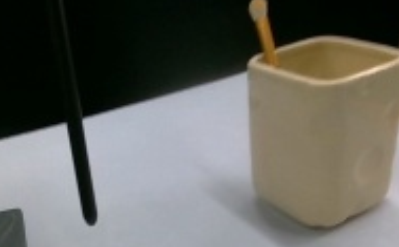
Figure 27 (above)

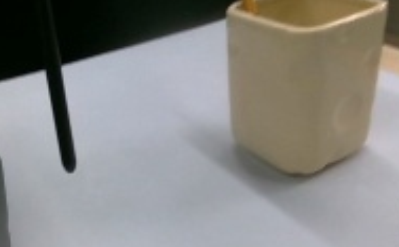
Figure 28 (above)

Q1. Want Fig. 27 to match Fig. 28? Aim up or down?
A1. down

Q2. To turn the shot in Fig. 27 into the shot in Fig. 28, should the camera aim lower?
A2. yes

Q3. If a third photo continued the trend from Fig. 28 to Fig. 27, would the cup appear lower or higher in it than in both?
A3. lower

